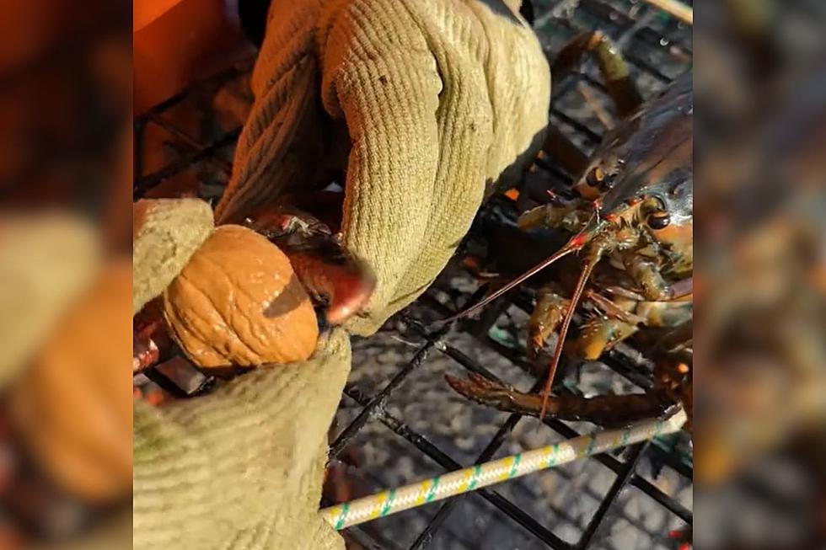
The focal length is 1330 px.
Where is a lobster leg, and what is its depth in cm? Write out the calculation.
Pixel: (566, 403)
Edges: (448, 383), (674, 412)
Apparent size = √((674 − 448)² + (412 − 383)²) = 228 px
Actual size ≈ 7.6 cm
Distance = focal length × actual size / apparent size = 1330 × 7.6 / 228 = 44.3 cm
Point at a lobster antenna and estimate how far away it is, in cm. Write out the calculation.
Pixel: (565, 330)
Edges: (539, 418), (595, 254)
Apparent size = √((595 − 539)² + (418 − 254)²) = 173 px
Actual size ≈ 5.7 cm
Distance = focal length × actual size / apparent size = 1330 × 5.7 / 173 = 43.8 cm
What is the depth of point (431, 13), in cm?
40.7
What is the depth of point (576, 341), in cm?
46.8
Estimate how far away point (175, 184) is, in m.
0.48
